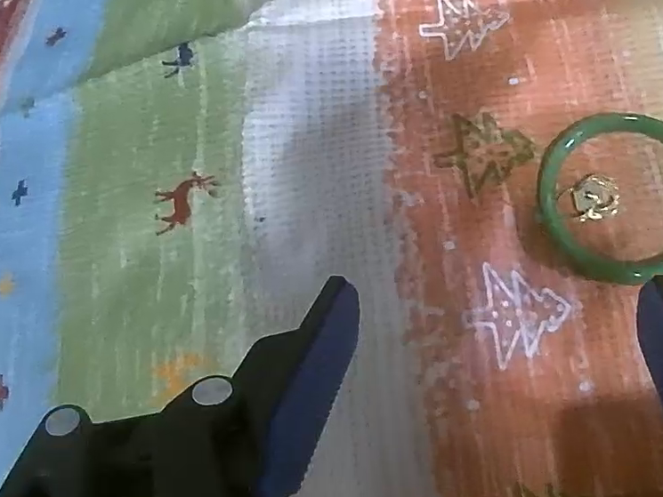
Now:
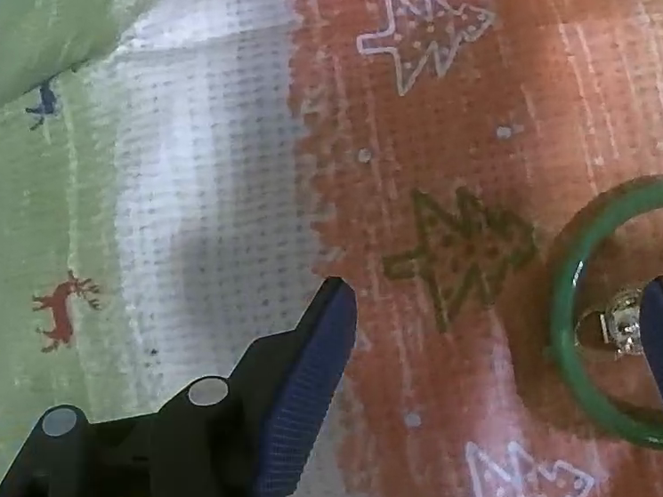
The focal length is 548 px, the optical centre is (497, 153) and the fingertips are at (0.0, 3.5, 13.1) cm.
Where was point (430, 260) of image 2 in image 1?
[464, 156]
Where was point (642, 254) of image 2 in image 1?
[602, 161]
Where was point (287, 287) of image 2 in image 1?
[369, 167]
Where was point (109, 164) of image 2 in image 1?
[239, 97]
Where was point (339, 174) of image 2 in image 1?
[406, 106]
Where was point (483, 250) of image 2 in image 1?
[498, 151]
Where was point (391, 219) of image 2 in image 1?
[439, 131]
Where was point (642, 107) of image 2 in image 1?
[603, 71]
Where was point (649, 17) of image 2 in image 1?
[609, 16]
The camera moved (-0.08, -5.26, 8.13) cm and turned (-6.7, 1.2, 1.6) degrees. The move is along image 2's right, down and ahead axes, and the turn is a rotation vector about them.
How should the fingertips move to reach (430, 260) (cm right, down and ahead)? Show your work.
In image 1: (464, 156)
Lens distortion: small
Without the rotation = (464, 156) rotated by (6.7, -1.2, -1.6) degrees = (451, 93)
Disparity in y = 93 - 260 = -167 px
Pixels from centre = 93 - 153 = -60 px
Depth = (focal length * move down - pixels from centre * move ahead) / disparity = (548 * (-5.26) - (-60) * 8.13) / (-167) = (-2882.48 - (-487.8)) / (-167) = -2394.68 / (-167) = 14.3 cm
Right of the camera = (x - centre x) * depth / focal length = (430 - 497) * 14.3 / 548 = -1.7 cm
Down from the camera = (y - centre y) * depth / focal length = (260 - 153) * 14.3 / 548 = 2.8 cm
From the fingertips = (right, down, depth) - fingertips = (-1.7, 2.8, 14.3) - (0.0, 3.5, 13.1) = (-1.7, -0.7, 1.2) cm
Between the fingers? maybe
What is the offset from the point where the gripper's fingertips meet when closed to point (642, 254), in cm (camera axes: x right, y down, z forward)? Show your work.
In image 1: (602, 161)
Lens distortion: small
Without the rotation = (602, 161) rotated by (6.7, -1.2, -1.6) degrees = (590, 94)
Disparity in y = 94 - 254 = -160 px
Pixels from centre = 94 - 153 = -59 px
Depth = (focal length * move down - pixels from centre * move ahead) / disparity = (548 * (-5.26) - (-59) * 8.13) / (-160) = (-2882.48 - (-479.67)) / (-160) = -2402.81 / (-160) = 15.0 cm
Right of the camera ~ 4.1 cm
Down from the camera ~ 2.9 cm
From the fingertips = (right, down, depth) - fingertips = (4.1, 2.9, 15.0) - (0.0, 3.5, 13.1) = (4.1, -0.6, 1.9) cm
Between the fingers? no
